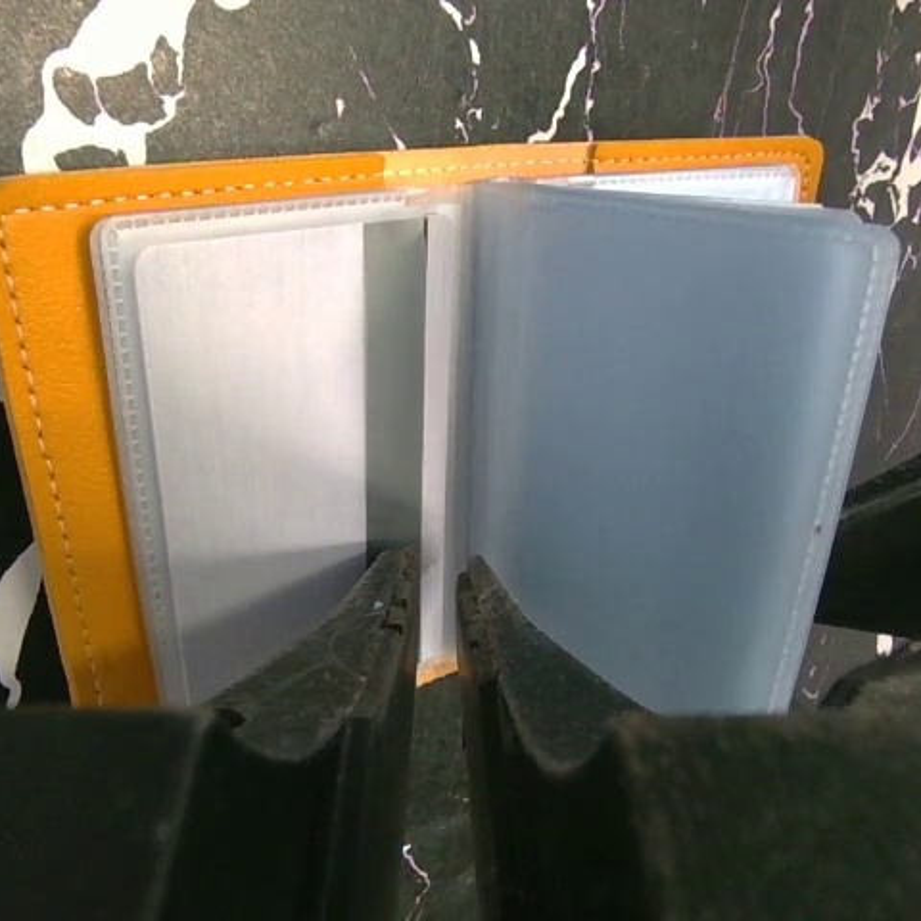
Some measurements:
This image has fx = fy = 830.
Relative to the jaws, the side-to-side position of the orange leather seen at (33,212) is 1.7 inches to the left.
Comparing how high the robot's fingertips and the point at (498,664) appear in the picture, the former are higher.
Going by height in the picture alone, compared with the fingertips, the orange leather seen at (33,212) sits higher.
